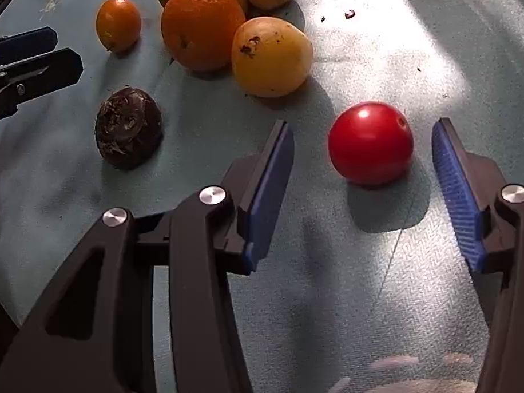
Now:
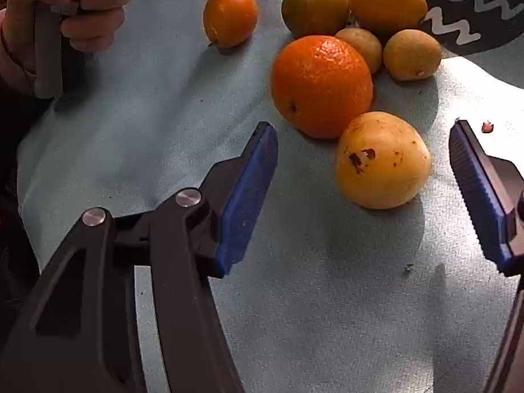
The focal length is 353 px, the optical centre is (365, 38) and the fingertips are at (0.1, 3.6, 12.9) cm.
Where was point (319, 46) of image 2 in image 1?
out of view
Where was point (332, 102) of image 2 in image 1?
[216, 30]
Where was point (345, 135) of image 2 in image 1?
[233, 44]
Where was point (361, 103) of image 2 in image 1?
[238, 22]
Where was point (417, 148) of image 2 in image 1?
[293, 29]
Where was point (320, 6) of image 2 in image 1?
out of view
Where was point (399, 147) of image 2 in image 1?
[277, 29]
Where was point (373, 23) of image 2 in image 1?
out of view
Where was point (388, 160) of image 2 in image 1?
[271, 39]
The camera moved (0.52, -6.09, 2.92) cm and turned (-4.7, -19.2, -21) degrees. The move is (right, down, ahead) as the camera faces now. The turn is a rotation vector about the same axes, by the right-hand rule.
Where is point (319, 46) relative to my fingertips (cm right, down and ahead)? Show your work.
In image 1: out of view, so can't triangulate
Depth: about 14.6 cm
Right of the camera = (x - centre x) * depth / focal length = (319 - 365) * 14.6 / 353 = -1.9 cm
Down from the camera = (y - centre y) * depth / focal length = (46 - 38) * 14.6 / 353 = 0.3 cm
From the fingertips = (right, down, depth) - fingertips = (-1.9, 0.3, 14.6) - (0.1, 3.6, 12.9) = (-2.0, -3.3, 1.7) cm
Would the fingertips close on that exact spot? no
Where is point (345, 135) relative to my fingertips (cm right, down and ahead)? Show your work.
In image 1: (233, 44)
Lens distortion: small
Without the rotation = (233, 44) rotated by (4.7, 19.2, 21) degrees = (365, -8)
Parallax in y = -8 - 135 = -143 px
Pixels from centre = -8 - 38 = -46 px
Depth = (focal length * move down - pixels from centre * move ahead) / parallax = (353 * (-6.09) - (-46) * 2.92) / (-143) = (-2149.77 - (-134.32)) / (-143) = -2015.45 / (-143) = 14.1 cm
Right of the camera = (x - centre x) * depth / focal length = (345 - 365) * 14.1 / 353 = -0.8 cm
Down from the camera = (y - centre y) * depth / focal length = (135 - 38) * 14.1 / 353 = 3.9 cm
From the fingertips = (right, down, depth) - fingertips = (-0.8, 3.9, 14.1) - (0.1, 3.6, 12.9) = (-0.9, 0.3, 1.2) cm
Would the fingertips close on that exact spot? maybe
